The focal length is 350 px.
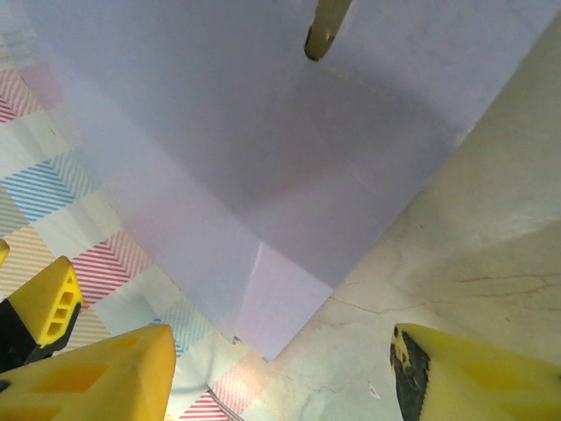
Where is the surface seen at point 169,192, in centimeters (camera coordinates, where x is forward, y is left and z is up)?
(19.9, 6.2, 1.1)

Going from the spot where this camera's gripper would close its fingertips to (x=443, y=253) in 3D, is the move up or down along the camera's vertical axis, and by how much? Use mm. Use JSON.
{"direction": "up", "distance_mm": 26}

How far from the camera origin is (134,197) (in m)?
0.266

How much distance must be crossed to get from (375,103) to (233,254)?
0.122 meters

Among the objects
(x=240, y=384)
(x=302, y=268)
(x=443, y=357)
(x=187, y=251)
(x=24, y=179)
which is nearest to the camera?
(x=443, y=357)

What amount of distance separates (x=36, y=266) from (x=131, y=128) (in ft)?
1.710

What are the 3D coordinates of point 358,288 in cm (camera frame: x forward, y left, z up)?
(11.1, -2.7, -2.5)

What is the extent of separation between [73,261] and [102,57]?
0.537 m

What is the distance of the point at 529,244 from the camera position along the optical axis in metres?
0.063

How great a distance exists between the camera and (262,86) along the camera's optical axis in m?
0.095

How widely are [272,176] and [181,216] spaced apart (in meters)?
0.109

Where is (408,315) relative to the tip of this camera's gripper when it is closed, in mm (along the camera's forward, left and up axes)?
(7, -37, 5)

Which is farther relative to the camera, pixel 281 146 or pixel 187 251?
pixel 187 251

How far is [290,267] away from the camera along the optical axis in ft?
0.452

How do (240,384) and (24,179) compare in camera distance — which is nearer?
(240,384)

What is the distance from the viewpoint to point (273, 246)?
14.0cm

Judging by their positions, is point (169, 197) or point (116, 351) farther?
point (169, 197)

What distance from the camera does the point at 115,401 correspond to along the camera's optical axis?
63 mm

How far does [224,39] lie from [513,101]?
0.073 metres

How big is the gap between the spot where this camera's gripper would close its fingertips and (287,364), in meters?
0.128

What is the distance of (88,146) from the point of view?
0.969 ft

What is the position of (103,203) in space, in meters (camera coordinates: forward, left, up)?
(0.392, 0.198, 0.009)

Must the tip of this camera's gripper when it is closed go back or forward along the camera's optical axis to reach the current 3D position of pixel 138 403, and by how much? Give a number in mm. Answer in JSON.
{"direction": "back", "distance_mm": 20}

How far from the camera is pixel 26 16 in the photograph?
0.222 metres

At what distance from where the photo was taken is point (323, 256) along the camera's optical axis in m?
0.116

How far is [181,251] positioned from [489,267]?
0.210 m

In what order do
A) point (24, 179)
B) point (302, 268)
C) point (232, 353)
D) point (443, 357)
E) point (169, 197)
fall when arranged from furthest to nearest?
point (24, 179) → point (232, 353) → point (169, 197) → point (302, 268) → point (443, 357)
